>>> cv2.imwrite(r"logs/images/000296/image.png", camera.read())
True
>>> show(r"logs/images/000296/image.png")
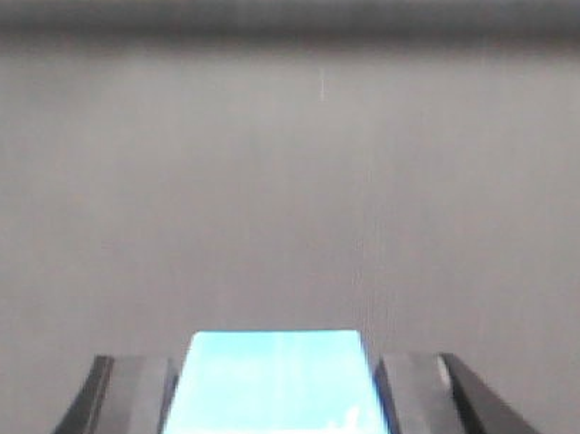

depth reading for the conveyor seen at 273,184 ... 655 millimeters
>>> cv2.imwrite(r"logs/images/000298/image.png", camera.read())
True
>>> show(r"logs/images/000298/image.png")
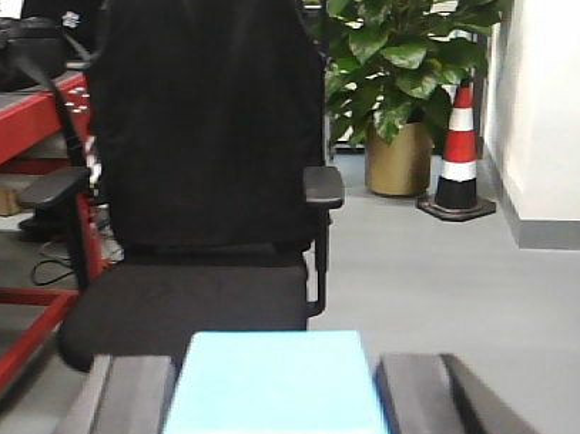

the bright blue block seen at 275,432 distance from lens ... 88 millimeters
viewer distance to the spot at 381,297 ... 2237 millimeters
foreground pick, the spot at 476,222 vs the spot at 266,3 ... The spot at 266,3
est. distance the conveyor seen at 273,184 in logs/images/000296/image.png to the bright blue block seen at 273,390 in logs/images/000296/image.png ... 556 millimeters
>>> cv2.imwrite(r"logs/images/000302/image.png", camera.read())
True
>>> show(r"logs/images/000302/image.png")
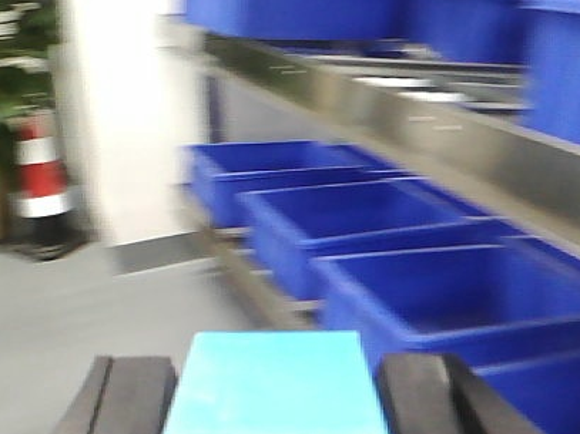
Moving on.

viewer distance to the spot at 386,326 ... 1164 millimeters
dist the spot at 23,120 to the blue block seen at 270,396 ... 2552 millimeters
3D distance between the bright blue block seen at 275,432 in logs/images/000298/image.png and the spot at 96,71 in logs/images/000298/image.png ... 1608 millimeters
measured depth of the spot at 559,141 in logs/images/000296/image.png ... 698 millimeters
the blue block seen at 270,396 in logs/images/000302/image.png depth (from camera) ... 100 millimeters
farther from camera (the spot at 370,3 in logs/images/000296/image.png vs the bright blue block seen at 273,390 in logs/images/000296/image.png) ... The spot at 370,3 in logs/images/000296/image.png
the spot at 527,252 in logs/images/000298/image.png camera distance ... 2481 millimeters
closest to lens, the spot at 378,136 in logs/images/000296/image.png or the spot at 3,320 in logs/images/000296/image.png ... The spot at 3,320 in logs/images/000296/image.png
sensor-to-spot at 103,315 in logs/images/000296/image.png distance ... 509 millimeters
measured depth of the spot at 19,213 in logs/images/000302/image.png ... 2645 millimeters
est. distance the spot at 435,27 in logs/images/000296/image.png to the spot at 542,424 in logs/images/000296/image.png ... 569 millimeters
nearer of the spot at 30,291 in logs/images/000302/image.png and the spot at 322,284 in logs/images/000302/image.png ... The spot at 322,284 in logs/images/000302/image.png
